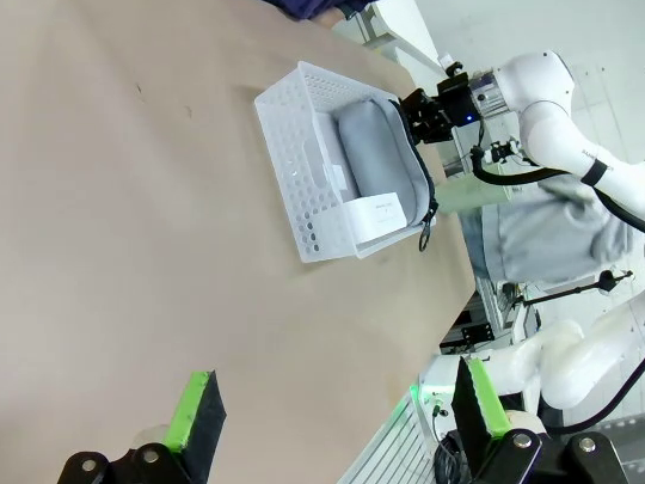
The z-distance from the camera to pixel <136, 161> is 320 millimeters.
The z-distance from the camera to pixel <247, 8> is 510 millimeters.
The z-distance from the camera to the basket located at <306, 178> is 443 millimeters.
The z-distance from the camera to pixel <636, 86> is 2067 millimeters.
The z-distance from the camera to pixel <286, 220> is 467 millimeters.
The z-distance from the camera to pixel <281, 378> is 400 millimeters.
